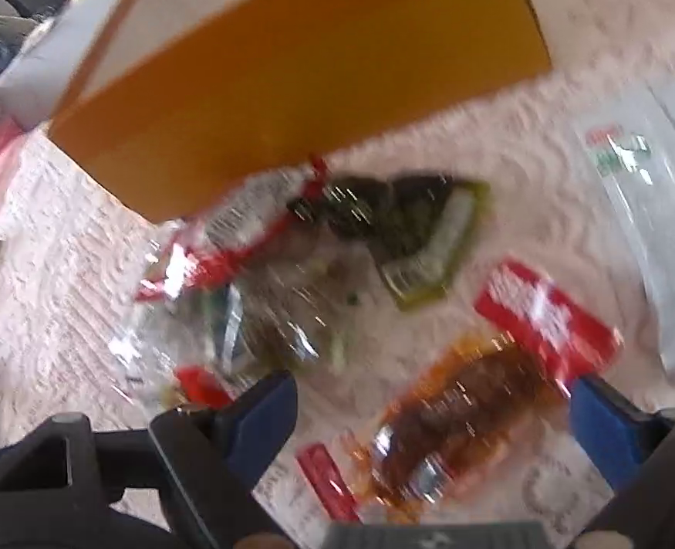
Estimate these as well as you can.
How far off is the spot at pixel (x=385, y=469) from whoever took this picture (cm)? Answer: 20.0 cm
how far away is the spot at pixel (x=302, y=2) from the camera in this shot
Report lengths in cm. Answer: 25.2 cm
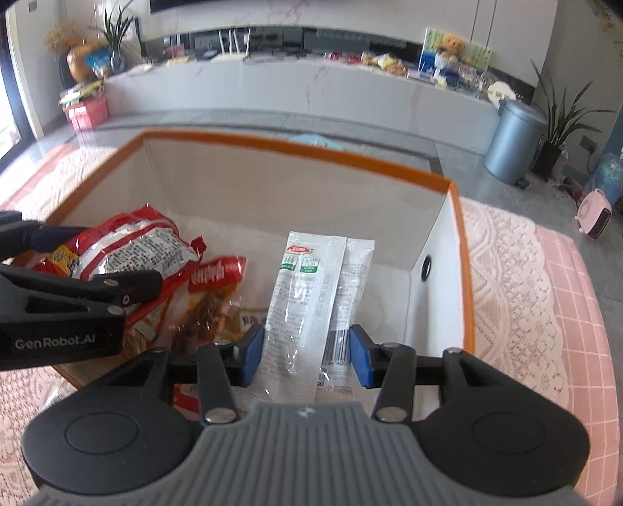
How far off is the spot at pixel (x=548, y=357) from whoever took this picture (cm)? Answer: 22.2 cm
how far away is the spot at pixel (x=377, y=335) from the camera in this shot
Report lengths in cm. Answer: 23.8 cm
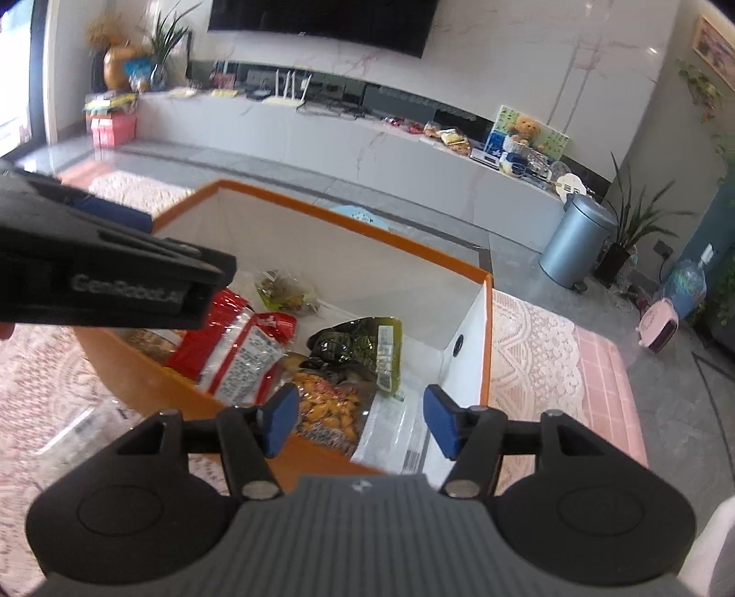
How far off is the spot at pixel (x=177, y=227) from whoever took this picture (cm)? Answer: 28.0 cm
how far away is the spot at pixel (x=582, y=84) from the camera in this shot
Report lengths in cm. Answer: 115.3 cm
